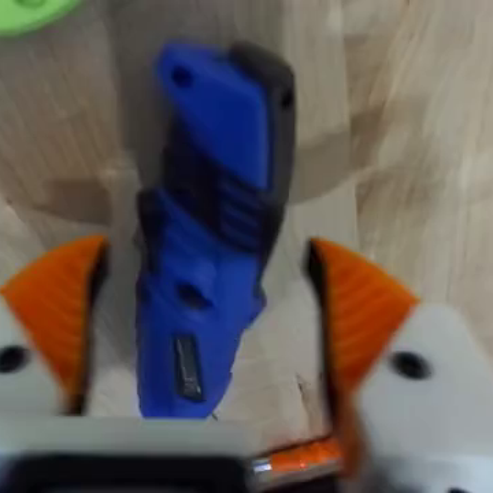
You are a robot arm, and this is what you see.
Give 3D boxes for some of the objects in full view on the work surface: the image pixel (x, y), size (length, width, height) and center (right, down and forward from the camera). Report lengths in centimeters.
1. blue utility knife: [211, 225]; [13.4, 4.5, 6.0]; [-1.8, -0.5, 18.8] cm

